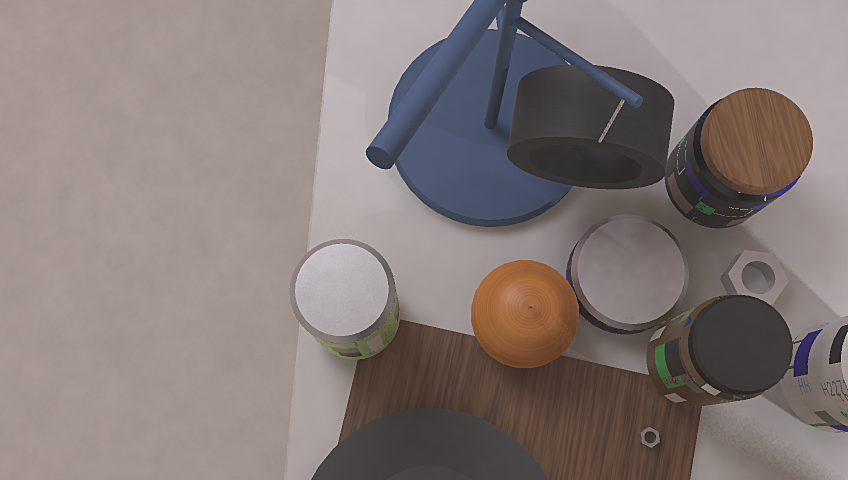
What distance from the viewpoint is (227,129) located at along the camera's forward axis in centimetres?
143.0

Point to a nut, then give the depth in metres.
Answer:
(762, 264), 0.711 metres

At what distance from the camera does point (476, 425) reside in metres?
0.681

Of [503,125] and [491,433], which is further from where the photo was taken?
[503,125]

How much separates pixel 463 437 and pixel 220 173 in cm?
83.7

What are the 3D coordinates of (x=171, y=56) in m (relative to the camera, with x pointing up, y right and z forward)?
(0.278, -0.382, 1.454)

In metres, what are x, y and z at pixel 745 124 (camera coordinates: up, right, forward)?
(0.077, 0.213, 0.637)

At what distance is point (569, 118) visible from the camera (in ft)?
1.931

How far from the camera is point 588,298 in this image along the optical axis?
0.685 metres

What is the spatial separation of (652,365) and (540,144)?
190mm

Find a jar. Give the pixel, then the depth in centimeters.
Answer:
(720,352), 58.6 centimeters

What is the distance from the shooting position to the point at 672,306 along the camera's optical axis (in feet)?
2.242

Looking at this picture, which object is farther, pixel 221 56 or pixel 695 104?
pixel 221 56

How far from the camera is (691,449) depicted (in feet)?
2.277

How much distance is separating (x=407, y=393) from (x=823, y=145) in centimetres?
37.4

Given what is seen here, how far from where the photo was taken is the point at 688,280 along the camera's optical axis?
2.268 ft

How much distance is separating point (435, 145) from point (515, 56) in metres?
0.095

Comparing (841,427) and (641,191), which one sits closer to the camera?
(841,427)

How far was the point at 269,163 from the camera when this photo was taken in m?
1.418
